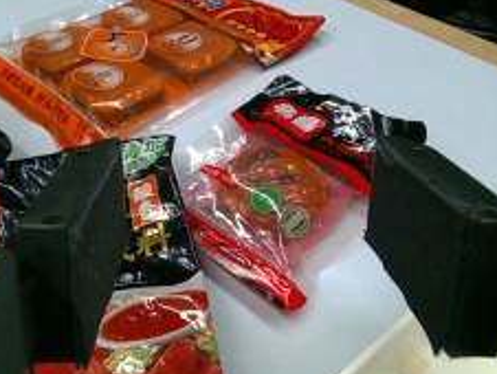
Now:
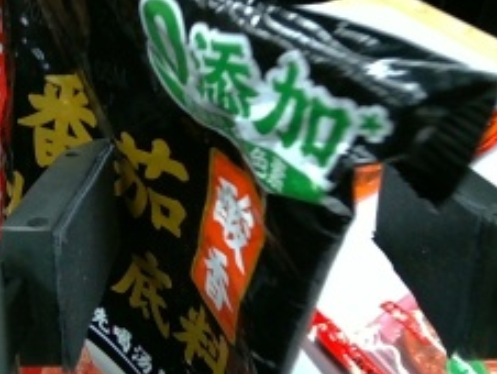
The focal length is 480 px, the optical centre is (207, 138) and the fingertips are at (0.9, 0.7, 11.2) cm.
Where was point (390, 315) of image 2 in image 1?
[207, 174]
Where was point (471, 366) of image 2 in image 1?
[269, 195]
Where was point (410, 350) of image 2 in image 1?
[222, 196]
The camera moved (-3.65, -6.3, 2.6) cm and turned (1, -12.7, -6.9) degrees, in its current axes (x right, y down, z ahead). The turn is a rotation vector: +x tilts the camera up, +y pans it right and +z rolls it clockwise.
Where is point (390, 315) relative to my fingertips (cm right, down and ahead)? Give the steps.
In image 1: (207, 174)
Lens distortion: small
Without the rotation = (207, 174) rotated by (-1, 12.7, 6.9) degrees = (310, 190)
Disparity in y = 190 − 315 = -125 px
Pixels from centre = 190 − 138 = 52 px
Depth = (focal length × move down − pixels from centre × move ahead) ÷ disparity = (480 × (-6.3) − 52 × 2.6) ÷ (-125) = (-3024 − 135.2) ÷ (-125) = -3159.2 ÷ (-125) = 25.3 cm
Right of the camera = (x − centre x) × depth ÷ focal length = (390 − 207) × 25.3 ÷ 480 = 9.6 cm
Down from the camera = (y − centre y) × depth ÷ focal length = (315 − 138) × 25.3 ÷ 480 = 9.3 cm
Offset = (right, down, depth) − fingertips = (9.6, 9.3, 25.3) − (0.9, 0.7, 11.2) = (8.7, 8.6, 14.1) cm
If I closed now, would that point be between the fingertips? no
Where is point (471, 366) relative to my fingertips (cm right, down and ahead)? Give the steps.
In image 1: (269, 195)
Lens distortion: small
Without the rotation = (269, 195) rotated by (-1, 12.7, 6.9) degrees = (374, 221)
Disparity in y = 221 − 366 = -145 px
Pixels from centre = 221 − 138 = 83 px
Depth = (focal length × move down − pixels from centre × move ahead) ÷ disparity = (480 × (-6.3) − 83 × 2.6) ÷ (-145) = (-3024 − 215.8) ÷ (-145) = -3239.8 ÷ (-145) = 22.3 cm
Right of the camera ≈ 12.4 cm
Down from the camera ≈ 10.7 cm
Offset = (right, down, depth) − fingertips = (12.4, 10.7, 22.3) − (0.9, 0.7, 11.2) = (11.5, 10.0, 11.1) cm
If I closed now, would that point be between the fingertips? no
